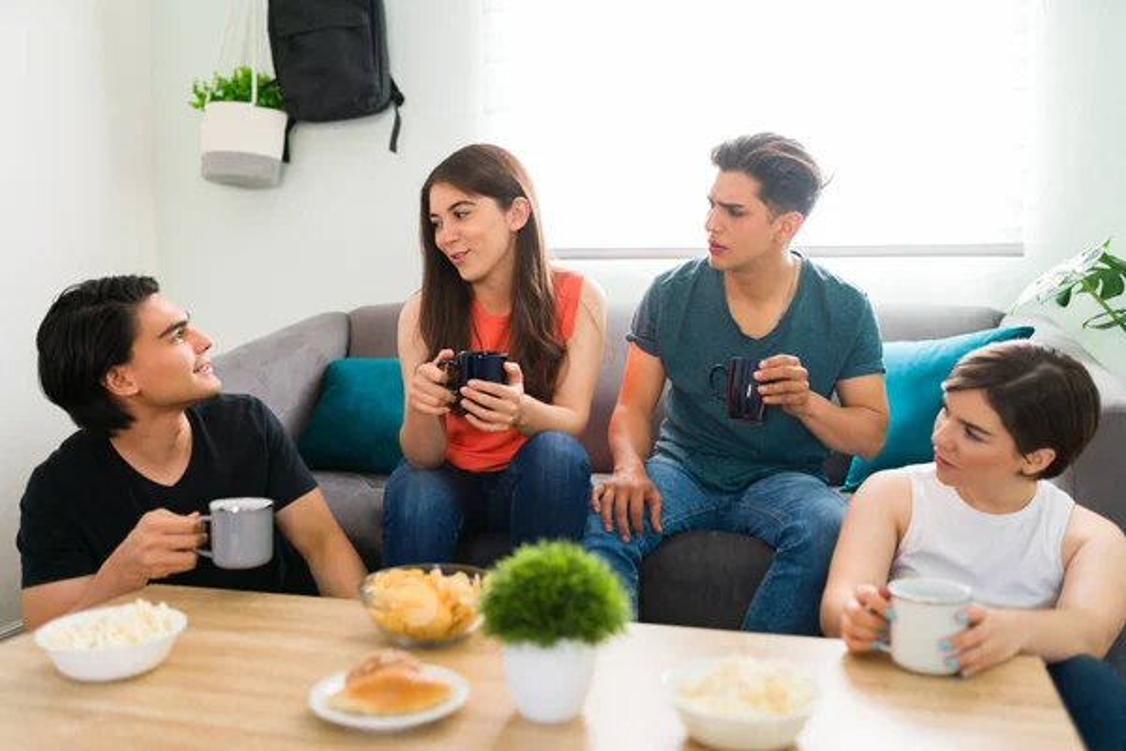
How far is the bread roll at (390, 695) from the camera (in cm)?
100.4
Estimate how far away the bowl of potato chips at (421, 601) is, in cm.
119.9
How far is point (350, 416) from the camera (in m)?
2.604
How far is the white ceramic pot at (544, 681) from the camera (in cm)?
98.3
